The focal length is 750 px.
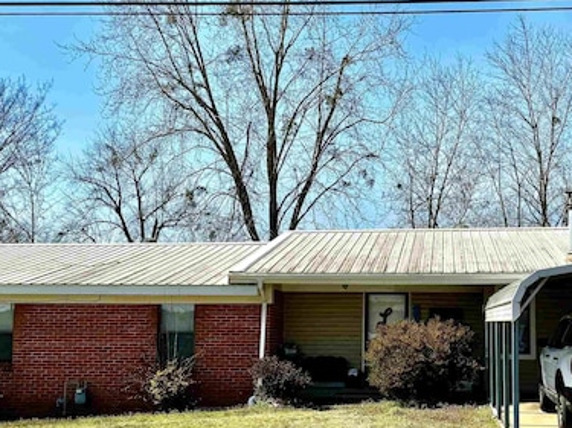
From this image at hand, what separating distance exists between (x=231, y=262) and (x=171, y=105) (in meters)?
14.0

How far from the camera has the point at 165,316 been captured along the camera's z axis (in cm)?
1594

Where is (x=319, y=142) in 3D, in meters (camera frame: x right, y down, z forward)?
(1.44, -2.99, 31.75)

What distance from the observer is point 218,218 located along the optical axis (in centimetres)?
3321

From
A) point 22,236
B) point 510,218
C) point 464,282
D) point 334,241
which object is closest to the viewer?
point 464,282

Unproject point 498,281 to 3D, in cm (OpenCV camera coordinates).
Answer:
(412, 130, 1422)

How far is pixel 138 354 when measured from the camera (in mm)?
15678

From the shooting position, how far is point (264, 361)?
14615mm

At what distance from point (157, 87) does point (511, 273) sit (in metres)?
19.7

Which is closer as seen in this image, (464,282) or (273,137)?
(464,282)

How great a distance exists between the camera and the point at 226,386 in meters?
15.3

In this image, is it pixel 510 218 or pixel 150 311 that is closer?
pixel 150 311

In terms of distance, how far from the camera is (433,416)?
1225cm

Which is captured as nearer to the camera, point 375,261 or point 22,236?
point 375,261

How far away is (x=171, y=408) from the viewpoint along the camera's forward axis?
49.2ft

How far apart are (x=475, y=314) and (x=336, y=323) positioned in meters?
3.15

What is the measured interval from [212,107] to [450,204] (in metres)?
10.7

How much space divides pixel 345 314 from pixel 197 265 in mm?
3686

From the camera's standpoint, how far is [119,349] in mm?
15790

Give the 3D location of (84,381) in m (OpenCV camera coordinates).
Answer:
(-4.16, 3.49, 15.72)

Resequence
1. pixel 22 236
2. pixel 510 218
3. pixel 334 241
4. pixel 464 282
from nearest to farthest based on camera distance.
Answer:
pixel 464 282, pixel 334 241, pixel 510 218, pixel 22 236

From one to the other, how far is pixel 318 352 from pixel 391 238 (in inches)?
160

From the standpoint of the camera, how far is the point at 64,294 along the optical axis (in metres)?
16.0
